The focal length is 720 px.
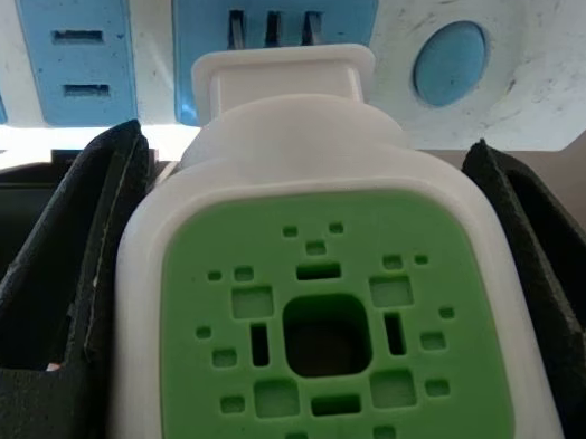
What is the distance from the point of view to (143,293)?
9.0 cm

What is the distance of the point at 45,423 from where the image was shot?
0.079 metres

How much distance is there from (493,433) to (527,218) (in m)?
0.046

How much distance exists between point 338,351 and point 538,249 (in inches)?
1.41

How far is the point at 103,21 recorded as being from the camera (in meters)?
0.153

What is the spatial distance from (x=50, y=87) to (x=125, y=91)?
0.057 ft

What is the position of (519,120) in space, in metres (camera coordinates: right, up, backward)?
(0.057, 0.026, -0.187)

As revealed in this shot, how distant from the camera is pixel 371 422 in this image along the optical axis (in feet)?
0.271

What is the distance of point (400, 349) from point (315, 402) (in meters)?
0.012

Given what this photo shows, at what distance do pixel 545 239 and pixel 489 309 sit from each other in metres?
0.031

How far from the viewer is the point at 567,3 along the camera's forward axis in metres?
0.164

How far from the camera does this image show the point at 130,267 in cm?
9.3

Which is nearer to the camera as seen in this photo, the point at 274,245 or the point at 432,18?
the point at 274,245

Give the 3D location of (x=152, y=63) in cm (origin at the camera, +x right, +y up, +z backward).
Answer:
(-3.3, 3.6, -16.2)

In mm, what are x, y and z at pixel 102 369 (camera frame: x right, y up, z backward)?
(-24, -19, -90)

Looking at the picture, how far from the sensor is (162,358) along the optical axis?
8.6 centimetres

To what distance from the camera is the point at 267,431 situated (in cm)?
8.2

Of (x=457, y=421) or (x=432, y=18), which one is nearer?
(x=457, y=421)

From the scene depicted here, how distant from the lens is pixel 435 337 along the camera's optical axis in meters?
0.089

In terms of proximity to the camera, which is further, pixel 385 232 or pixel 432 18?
pixel 432 18

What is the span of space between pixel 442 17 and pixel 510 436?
0.106m
